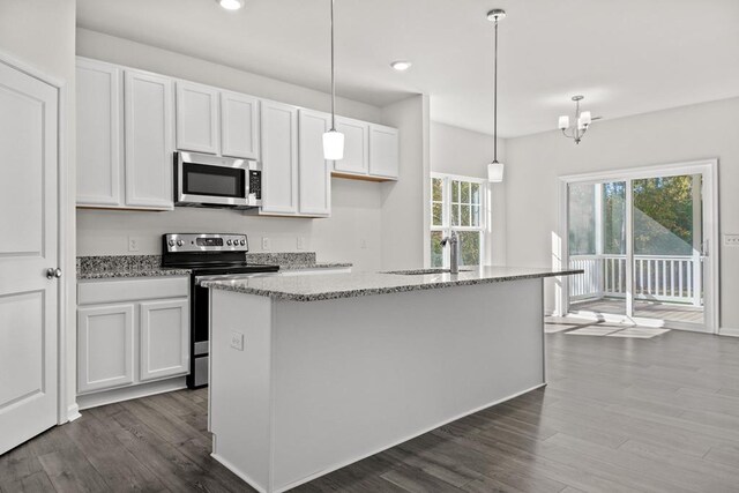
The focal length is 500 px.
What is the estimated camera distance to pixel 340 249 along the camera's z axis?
529 centimetres

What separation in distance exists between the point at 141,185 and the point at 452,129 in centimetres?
428

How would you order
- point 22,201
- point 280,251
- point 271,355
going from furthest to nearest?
point 280,251 → point 22,201 → point 271,355

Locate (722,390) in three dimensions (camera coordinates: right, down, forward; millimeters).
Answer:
(2495, 1021, 3543)

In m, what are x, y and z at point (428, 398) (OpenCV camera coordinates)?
(0.34, 0.86, 2.83)

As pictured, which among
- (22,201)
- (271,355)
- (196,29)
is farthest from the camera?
(196,29)

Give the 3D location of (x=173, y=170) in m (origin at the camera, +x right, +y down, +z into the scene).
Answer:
(-1.47, -0.57, 3.77)

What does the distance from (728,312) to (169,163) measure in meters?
5.90

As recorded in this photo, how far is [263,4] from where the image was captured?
326cm

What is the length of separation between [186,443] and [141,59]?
2945 millimetres

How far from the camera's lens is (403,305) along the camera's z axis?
267cm

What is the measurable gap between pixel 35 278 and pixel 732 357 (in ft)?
18.0

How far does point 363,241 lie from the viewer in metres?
5.51

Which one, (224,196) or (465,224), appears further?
(465,224)

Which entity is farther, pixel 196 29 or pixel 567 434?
pixel 196 29

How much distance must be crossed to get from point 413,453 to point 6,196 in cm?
247

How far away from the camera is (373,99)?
17.8ft

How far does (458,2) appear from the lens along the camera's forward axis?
325 centimetres

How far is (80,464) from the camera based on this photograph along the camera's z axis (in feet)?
7.86

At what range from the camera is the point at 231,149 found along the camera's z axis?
13.5 feet

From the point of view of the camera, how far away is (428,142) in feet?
17.4

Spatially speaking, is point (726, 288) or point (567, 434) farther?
point (726, 288)

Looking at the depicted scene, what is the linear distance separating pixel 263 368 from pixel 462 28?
2.82m
